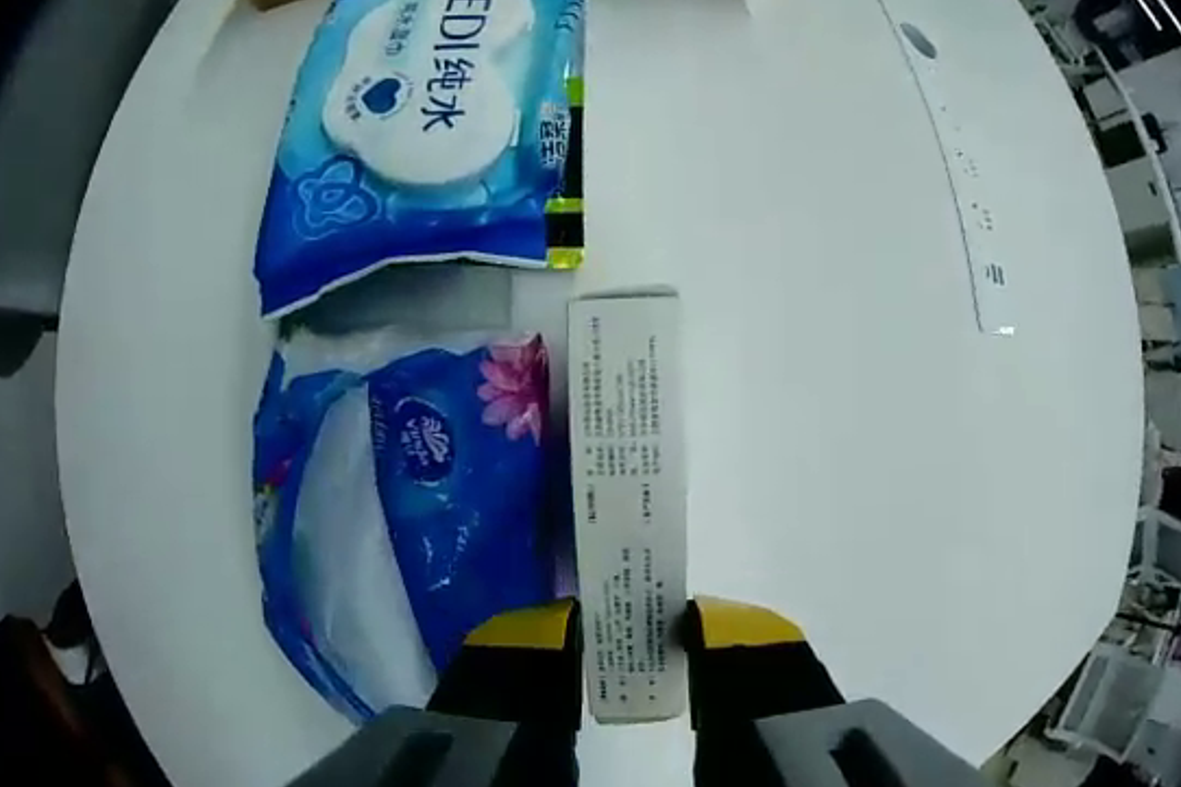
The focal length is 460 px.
The physical width of the slim white printed carton comes out to 2.7 centimetres.
Looking through the camera, the white table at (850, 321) is about 20.1 centimetres away.
The distance from the slim white printed carton at (628, 495) to the white table is 15.1 centimetres.
The scene depth at the slim white printed carton is 11.1 centimetres.
